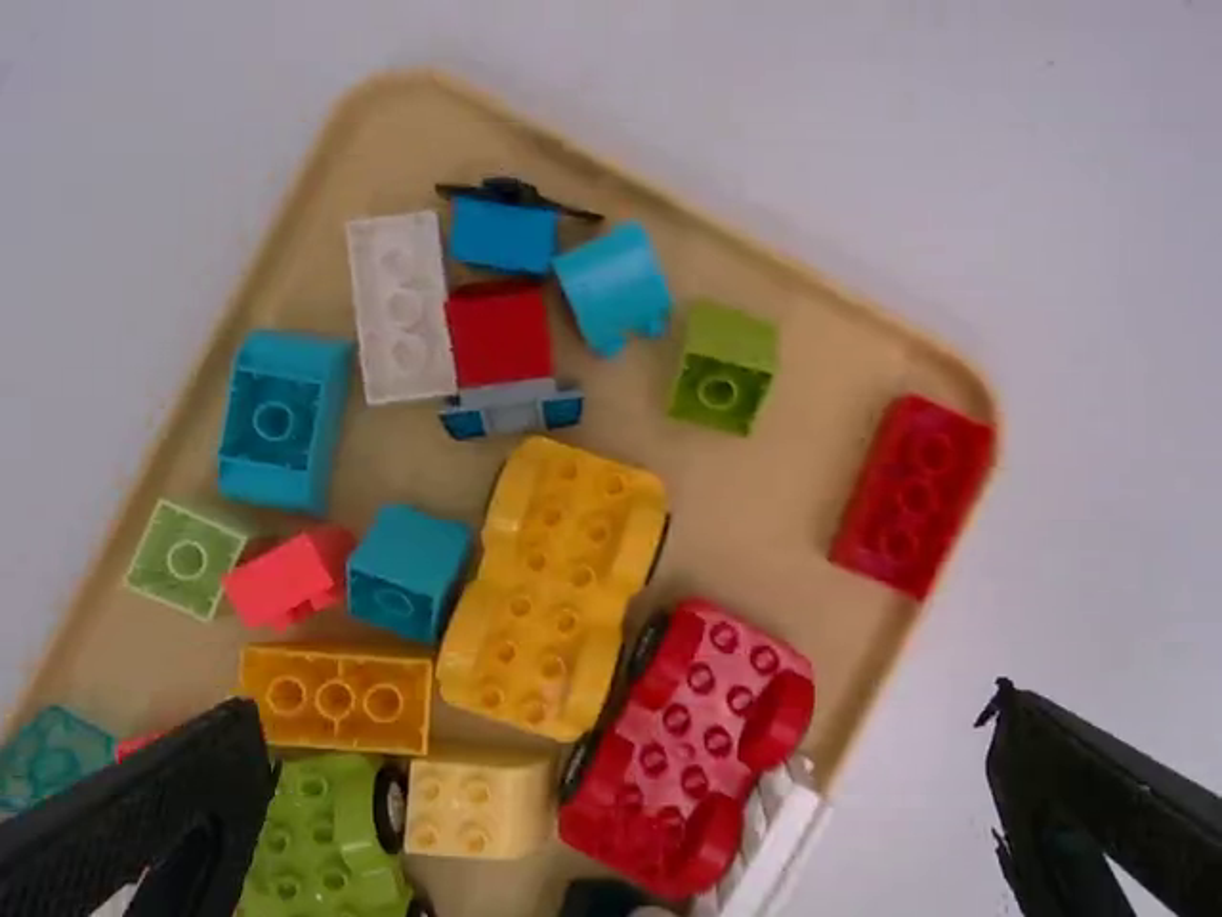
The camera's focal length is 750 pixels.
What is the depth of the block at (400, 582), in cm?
25.8
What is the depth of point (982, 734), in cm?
28.0
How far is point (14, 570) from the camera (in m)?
0.271
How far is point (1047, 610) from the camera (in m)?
0.281
